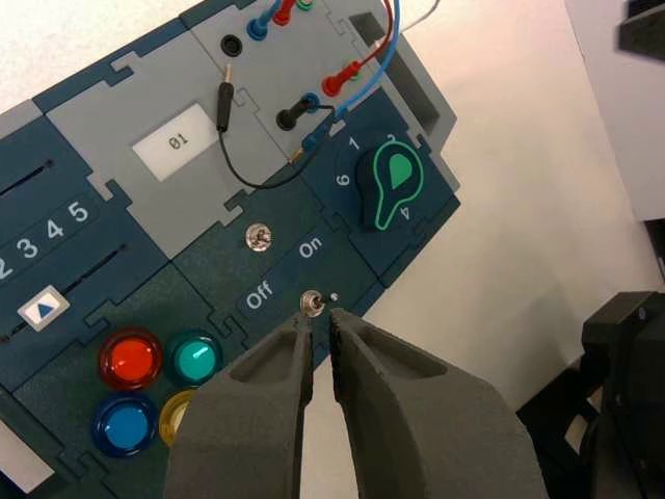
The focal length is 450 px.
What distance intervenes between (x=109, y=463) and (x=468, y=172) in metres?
0.402

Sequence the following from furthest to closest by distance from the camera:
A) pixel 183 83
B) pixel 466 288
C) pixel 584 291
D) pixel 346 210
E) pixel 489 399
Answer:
pixel 584 291 → pixel 466 288 → pixel 346 210 → pixel 183 83 → pixel 489 399

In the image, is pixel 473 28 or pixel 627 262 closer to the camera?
pixel 473 28

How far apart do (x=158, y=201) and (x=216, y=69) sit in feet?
0.289

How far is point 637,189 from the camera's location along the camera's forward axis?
61.9 cm

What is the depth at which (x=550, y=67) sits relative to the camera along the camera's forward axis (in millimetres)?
558

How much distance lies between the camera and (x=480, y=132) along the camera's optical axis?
484 millimetres

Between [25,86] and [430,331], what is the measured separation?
14.61 inches

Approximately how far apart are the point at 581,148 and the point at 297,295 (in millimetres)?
470

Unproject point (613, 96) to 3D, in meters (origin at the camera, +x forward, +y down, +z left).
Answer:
(0.594, -0.192, -0.349)

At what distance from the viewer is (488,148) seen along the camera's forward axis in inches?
19.28

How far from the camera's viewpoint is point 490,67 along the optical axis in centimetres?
50.1

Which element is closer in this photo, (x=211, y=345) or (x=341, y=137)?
(x=211, y=345)

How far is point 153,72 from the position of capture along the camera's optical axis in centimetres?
24.1

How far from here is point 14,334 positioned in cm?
19.6

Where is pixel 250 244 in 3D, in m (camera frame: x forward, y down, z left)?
(0.261, -0.003, 0.048)

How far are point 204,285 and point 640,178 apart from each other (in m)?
0.603

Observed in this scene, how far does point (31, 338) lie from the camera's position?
0.199 metres

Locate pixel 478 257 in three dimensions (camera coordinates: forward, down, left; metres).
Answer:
(0.468, 0.008, -0.145)

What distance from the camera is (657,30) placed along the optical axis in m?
0.222

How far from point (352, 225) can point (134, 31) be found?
20.1 centimetres

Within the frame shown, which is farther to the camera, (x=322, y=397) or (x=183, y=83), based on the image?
(x=322, y=397)

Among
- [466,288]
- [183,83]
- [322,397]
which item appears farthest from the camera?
[466,288]
